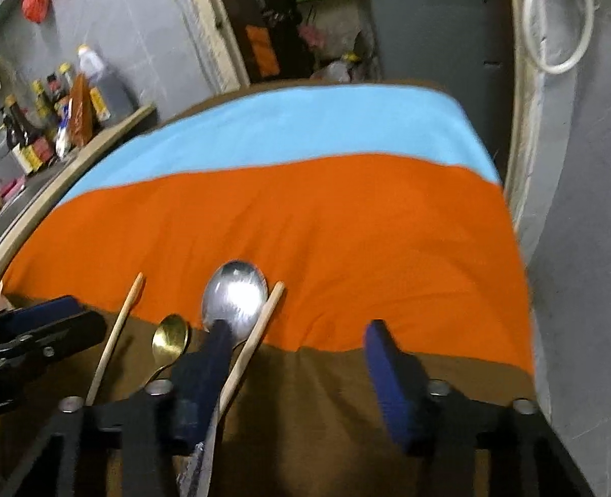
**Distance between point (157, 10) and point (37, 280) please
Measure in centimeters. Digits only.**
65.6

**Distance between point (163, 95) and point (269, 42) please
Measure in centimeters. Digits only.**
77.3

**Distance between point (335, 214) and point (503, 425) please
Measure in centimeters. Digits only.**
15.3

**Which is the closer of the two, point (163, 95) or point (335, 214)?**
point (335, 214)

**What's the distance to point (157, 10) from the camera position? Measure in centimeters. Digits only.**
50.9

